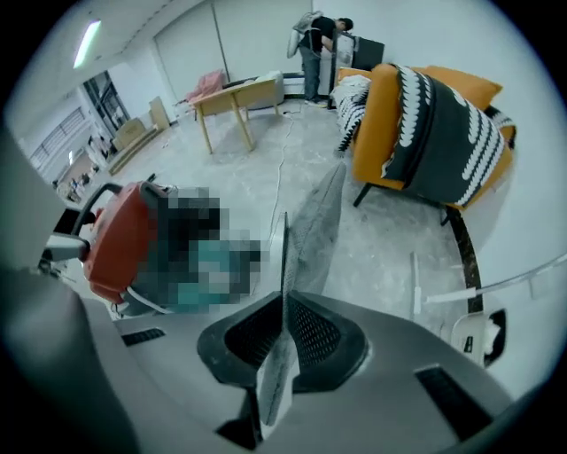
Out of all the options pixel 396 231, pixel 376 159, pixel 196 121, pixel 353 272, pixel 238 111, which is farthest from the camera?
pixel 196 121

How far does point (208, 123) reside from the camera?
66.20 inches

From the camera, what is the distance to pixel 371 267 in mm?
449

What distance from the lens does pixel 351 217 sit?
56.6cm

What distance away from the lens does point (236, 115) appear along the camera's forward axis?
28.80 inches

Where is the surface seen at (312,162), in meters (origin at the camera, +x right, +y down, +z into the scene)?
(0.177, -0.409, 0.789)

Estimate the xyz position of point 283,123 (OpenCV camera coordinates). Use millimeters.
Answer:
(-3, -1082, 1196)

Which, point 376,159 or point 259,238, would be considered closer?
point 376,159

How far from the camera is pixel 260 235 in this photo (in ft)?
1.86

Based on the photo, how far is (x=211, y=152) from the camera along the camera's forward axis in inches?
40.40

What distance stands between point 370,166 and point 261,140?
3.140 feet

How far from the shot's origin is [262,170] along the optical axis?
793 mm

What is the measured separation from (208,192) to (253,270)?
571mm

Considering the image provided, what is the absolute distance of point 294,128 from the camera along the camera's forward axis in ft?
3.63

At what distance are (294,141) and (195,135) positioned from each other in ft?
5.16

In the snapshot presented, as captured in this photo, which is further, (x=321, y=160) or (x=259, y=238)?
(x=321, y=160)

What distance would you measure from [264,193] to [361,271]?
57.2 centimetres

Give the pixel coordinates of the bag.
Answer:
(311,230)
